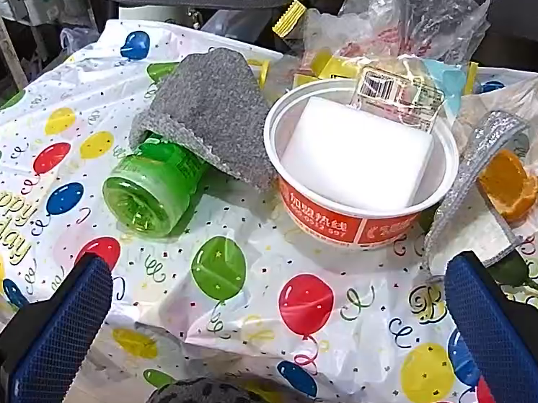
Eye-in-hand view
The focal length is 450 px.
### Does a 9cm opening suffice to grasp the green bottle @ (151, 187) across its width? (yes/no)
Yes

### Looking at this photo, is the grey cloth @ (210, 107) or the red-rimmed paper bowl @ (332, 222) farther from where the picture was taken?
The grey cloth

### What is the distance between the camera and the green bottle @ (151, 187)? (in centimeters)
Around 32.3cm

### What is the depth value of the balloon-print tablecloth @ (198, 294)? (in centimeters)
Around 32.5cm

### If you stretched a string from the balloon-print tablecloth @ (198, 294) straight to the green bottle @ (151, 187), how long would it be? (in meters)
Around 0.090m

